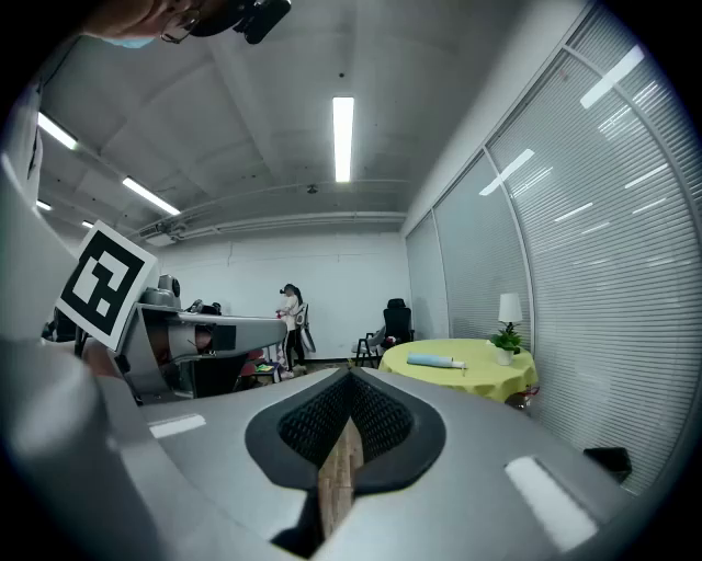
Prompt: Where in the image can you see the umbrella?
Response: column 437, row 359

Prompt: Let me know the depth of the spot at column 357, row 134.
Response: 7.0 ft from the camera.

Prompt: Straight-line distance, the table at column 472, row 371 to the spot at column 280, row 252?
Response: Looks like 11.8 ft.

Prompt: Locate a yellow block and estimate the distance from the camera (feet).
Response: I don't see any yellow block in this image.

